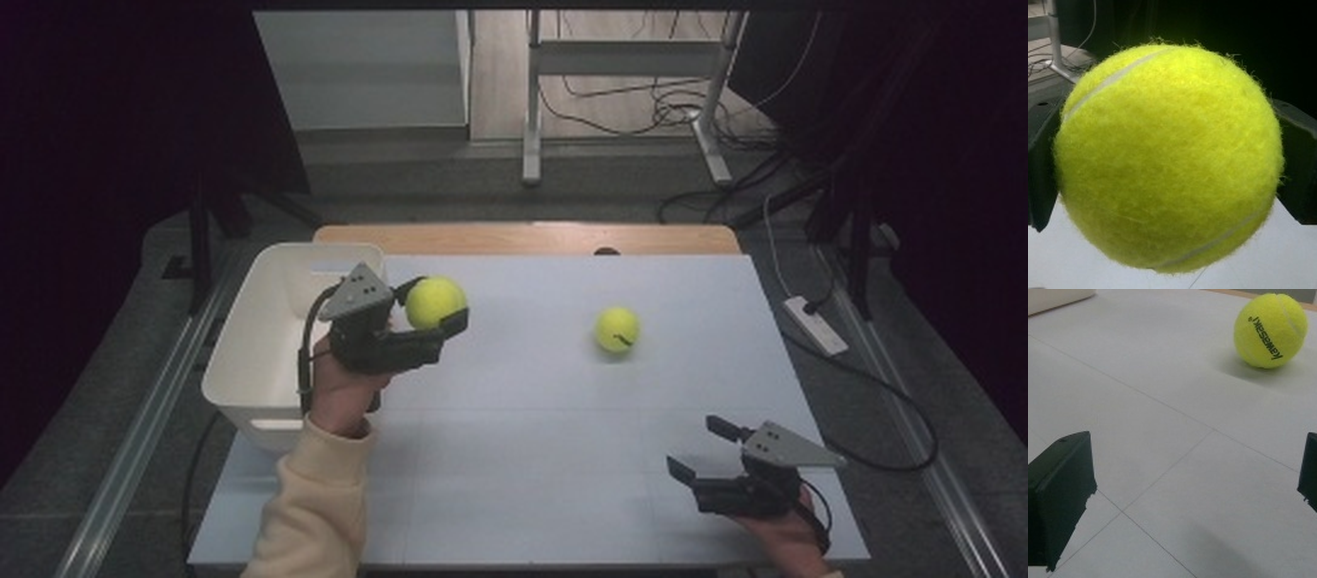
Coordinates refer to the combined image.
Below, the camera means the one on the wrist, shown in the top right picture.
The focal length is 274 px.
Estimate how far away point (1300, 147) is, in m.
0.085
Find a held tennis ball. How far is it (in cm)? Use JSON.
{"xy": [1167, 154], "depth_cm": 7.0}
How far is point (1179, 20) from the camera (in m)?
1.478
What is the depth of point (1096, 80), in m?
0.079
